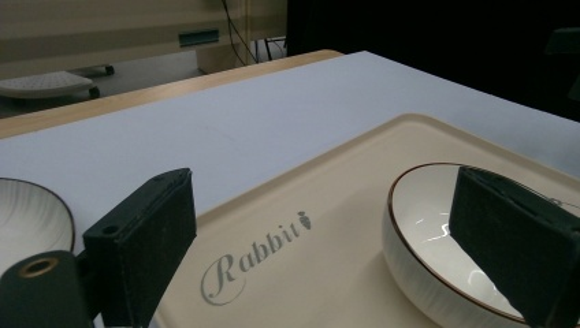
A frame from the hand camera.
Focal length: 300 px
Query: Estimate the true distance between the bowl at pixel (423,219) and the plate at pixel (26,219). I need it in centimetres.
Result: It's about 28.3 cm.
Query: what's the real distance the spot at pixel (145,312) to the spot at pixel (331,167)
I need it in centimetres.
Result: About 25.2 cm apart.
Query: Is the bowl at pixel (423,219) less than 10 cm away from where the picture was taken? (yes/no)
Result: No
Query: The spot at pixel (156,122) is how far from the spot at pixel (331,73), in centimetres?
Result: They're about 31.1 cm apart.
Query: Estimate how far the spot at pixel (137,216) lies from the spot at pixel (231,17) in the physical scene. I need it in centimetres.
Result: It's about 159.2 cm.
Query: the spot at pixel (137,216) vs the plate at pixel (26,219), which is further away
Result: The plate at pixel (26,219) is further.
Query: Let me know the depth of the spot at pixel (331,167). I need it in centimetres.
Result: Maybe 30.6 cm.
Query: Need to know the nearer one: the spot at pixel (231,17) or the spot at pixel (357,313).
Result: It looks like the spot at pixel (357,313) is nearer.
